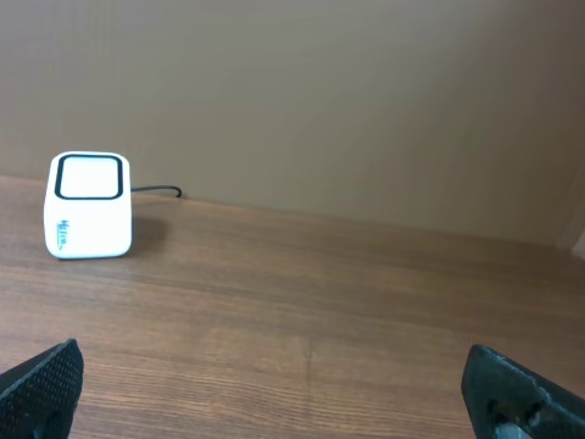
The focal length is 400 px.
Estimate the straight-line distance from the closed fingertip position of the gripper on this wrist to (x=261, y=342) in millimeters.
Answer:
285

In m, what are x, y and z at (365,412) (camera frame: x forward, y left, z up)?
(0.317, -0.057, -0.154)

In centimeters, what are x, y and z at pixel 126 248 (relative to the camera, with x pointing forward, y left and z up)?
(44.9, 19.3, -3.3)

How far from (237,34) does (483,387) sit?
543 millimetres

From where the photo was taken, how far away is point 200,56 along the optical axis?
54.3 centimetres

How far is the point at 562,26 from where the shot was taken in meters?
0.551

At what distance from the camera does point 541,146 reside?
623mm

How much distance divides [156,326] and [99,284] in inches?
3.58

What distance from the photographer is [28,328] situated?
33.0cm

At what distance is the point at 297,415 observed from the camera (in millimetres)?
303

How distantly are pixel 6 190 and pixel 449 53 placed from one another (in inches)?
26.07

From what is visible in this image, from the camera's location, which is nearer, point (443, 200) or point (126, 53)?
point (126, 53)

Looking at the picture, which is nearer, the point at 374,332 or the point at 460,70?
the point at 374,332

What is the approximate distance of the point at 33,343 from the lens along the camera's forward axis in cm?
31.8

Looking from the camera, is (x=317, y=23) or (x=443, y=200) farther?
(x=443, y=200)

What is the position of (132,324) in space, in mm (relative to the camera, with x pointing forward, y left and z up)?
(357, 148, -97)

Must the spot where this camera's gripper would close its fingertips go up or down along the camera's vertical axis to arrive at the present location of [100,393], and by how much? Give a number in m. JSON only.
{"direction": "down", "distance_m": 0.096}

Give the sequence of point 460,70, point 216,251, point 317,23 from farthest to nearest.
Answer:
point 460,70
point 317,23
point 216,251

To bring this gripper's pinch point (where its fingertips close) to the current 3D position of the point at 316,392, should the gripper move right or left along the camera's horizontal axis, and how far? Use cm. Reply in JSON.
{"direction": "right", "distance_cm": 2.4}

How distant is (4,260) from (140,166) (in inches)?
9.70

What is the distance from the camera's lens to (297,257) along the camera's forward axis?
0.520 m

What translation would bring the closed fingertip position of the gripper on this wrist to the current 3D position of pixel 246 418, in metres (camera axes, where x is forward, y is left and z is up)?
(0.197, 0.029, -0.113)

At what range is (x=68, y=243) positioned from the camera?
42.0 cm

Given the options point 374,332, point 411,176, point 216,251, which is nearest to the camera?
point 374,332

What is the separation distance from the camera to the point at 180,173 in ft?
2.016

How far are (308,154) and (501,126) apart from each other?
29.2cm

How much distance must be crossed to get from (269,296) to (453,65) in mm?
415
